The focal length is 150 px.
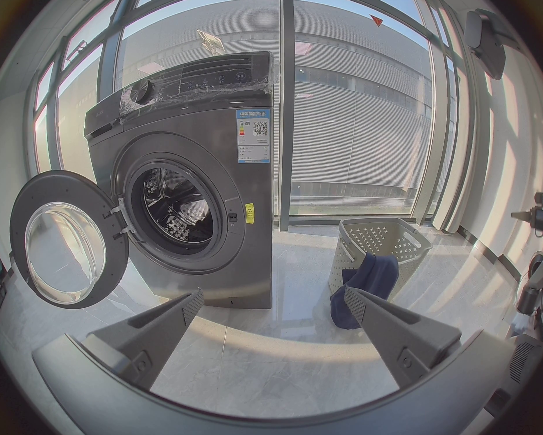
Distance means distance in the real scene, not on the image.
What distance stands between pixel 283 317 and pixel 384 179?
1.378 meters

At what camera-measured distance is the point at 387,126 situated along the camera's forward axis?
3.031 feet

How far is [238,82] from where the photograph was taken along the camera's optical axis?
221 mm

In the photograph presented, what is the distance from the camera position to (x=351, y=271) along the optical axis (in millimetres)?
464

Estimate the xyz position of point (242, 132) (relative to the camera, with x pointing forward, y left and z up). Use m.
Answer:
(0.277, 0.058, 0.172)

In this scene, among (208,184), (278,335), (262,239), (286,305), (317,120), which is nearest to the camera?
(208,184)

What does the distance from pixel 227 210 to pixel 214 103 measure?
24.6cm

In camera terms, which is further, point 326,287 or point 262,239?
point 326,287

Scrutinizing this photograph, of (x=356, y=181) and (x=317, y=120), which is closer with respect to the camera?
(x=317, y=120)

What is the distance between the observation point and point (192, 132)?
273mm

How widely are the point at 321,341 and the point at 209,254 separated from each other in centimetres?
53.7

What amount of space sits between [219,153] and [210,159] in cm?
2.7

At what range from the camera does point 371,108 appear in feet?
2.830

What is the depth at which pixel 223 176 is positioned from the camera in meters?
0.328

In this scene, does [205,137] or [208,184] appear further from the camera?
[208,184]

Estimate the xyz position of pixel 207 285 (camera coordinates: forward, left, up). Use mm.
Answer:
(512, 240, -253)

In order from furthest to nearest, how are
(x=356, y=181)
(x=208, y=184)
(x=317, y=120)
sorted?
(x=356, y=181) → (x=317, y=120) → (x=208, y=184)

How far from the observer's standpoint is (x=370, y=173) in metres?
1.126

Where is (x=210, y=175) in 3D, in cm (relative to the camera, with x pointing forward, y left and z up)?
(32.8, 14.3, 9.8)

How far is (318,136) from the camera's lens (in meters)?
0.981

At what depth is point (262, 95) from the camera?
240mm

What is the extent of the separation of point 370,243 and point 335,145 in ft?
2.470

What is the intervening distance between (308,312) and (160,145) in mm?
789
